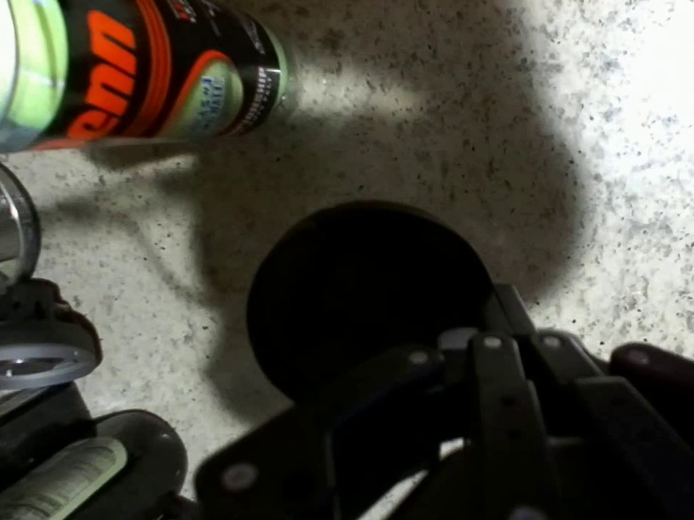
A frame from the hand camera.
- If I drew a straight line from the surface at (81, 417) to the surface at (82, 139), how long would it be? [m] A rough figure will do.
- around 0.35 meters
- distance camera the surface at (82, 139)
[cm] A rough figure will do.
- around 21 centimeters
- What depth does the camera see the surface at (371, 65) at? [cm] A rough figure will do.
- around 33 centimeters
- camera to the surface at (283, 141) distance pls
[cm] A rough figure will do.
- around 36 centimeters
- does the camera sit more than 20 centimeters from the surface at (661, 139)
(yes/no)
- yes
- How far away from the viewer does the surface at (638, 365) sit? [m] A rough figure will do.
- around 0.11 meters
